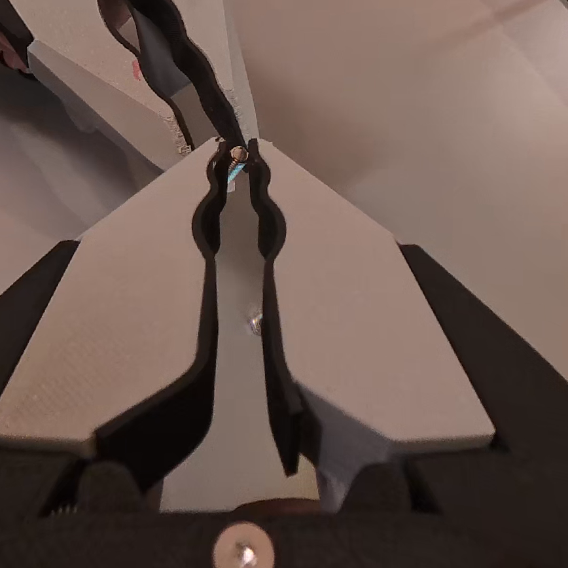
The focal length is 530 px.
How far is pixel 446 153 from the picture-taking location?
28.5cm

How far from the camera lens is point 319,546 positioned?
5.6cm

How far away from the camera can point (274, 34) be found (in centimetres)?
28.9

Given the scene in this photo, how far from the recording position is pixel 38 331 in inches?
3.03

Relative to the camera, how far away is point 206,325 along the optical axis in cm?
8.0
